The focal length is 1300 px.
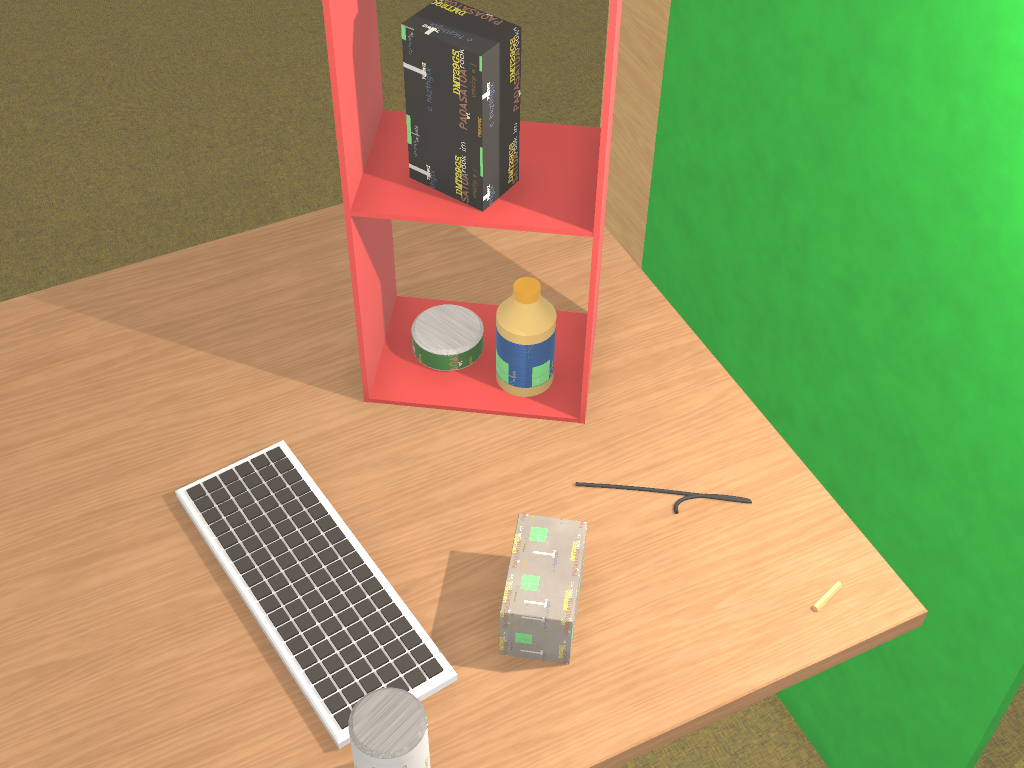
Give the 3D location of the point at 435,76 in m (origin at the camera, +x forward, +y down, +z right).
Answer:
(1.227, -0.289, -0.072)

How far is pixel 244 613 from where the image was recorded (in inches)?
51.52

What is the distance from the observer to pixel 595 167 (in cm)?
135.8

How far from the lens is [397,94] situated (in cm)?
340.3

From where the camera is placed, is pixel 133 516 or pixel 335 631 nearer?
pixel 335 631

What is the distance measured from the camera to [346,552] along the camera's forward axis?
4.399ft

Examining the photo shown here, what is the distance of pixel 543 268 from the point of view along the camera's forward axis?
1.672 meters

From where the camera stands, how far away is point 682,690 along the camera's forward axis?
1.254 m

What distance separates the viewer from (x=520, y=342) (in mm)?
1446

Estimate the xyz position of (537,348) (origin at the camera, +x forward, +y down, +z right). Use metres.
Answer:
(1.455, -0.040, 0.028)

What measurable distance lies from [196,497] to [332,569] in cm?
17.9

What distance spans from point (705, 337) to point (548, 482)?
67.2 centimetres

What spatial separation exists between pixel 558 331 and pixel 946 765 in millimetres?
816

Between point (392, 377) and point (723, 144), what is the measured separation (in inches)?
23.56

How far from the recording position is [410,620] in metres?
1.289

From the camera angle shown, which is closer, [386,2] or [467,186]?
[467,186]

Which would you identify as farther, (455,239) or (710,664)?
(455,239)

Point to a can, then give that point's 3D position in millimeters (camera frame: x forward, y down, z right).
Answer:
(447, 337), at (1525, -54, -75)
